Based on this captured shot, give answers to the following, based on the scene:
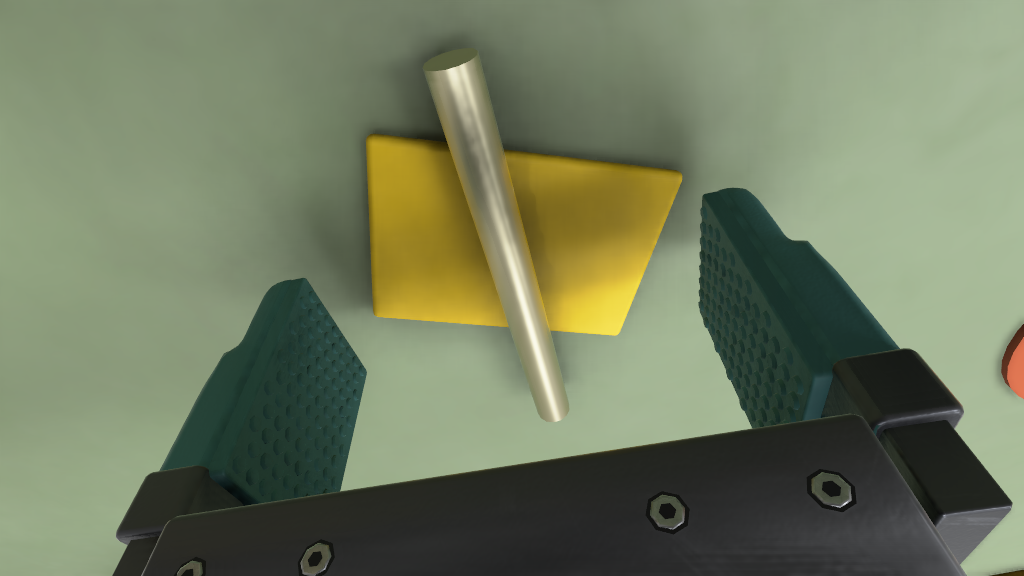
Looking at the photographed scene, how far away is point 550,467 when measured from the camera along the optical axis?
65 mm

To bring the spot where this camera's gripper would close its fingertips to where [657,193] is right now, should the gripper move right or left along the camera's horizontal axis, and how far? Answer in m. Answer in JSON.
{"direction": "right", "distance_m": 0.039}

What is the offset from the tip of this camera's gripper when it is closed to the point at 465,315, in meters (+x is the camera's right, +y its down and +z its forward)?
(-0.015, 0.007, 0.031)

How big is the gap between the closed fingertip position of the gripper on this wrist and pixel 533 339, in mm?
28

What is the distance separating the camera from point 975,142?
133 mm

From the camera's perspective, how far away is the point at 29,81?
0.378 feet

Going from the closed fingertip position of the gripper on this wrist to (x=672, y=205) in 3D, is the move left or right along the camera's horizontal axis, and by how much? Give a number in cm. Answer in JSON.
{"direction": "right", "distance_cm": 4.5}

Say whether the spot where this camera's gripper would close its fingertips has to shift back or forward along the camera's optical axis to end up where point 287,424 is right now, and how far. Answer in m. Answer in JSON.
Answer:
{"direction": "back", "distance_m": 0.025}

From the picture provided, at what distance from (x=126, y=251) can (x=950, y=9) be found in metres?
0.217

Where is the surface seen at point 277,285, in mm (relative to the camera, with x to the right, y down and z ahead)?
(-57, -1, 123)

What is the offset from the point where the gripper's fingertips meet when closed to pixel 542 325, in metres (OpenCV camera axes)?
(0.009, 0.010, 0.022)

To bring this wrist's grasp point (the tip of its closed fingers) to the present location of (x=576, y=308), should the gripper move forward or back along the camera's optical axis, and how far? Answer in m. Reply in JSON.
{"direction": "forward", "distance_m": 0.031}

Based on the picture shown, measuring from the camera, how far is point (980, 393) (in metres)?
0.208

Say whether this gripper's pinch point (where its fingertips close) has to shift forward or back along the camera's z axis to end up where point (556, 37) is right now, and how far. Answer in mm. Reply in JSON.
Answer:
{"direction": "back", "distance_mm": 18}

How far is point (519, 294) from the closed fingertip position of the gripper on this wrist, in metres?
0.011

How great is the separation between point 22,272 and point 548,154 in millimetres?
158

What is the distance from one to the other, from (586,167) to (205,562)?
0.359ft

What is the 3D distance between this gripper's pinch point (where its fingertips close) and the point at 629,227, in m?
0.039

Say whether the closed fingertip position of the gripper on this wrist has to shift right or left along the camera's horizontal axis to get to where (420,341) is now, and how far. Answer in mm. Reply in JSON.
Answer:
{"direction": "left", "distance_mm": 32}

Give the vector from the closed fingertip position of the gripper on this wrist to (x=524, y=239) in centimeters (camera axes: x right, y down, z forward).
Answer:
(0.3, -1.4, 0.3)
